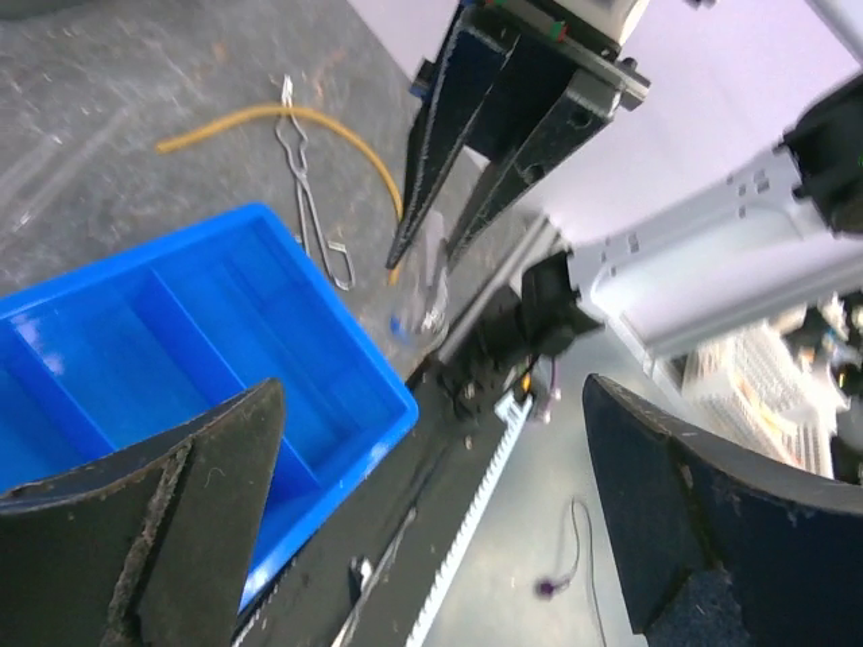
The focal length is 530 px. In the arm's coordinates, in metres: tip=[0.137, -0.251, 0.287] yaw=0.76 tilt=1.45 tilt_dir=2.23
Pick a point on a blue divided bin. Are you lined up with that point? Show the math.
Blue divided bin: pixel (124, 347)
Where the gripper would land, going straight down: (169, 527)
Offset right in the image ≈ -0.057 m
Offset up in the image ≈ 0.111 m
Image right, in the arm's axes = (cos(yaw), sin(yaw)) = (cos(0.76), sin(0.76)) = (0.725, 0.689)
Image up, in the arm's axes = (-sin(yaw), cos(yaw)) = (-0.689, 0.725)
Move = offset right · image right + offset up · image up = -0.057 · (0.725, 0.689) + 0.111 · (-0.689, 0.725) = (-0.118, 0.041) m
Goal = tip + move = (0.137, -0.251) + (-0.118, 0.041) = (0.019, -0.210) m
Length of the move = √((-0.118)² + 0.041²) = 0.125 m
Lined up (within 0.02 m)? 0.125 ≥ 0.02, so no
